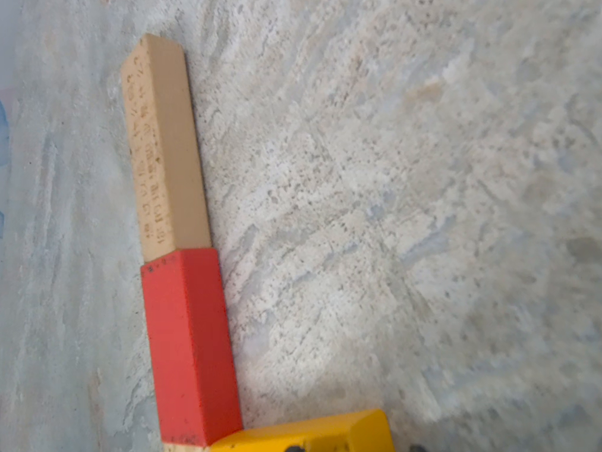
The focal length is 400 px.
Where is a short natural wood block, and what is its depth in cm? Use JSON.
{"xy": [155, 84], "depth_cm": 14.2}
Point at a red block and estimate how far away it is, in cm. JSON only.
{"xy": [188, 326], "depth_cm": 12.9}
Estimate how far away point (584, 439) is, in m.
0.07
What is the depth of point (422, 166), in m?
0.10
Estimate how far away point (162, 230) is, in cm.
13.7
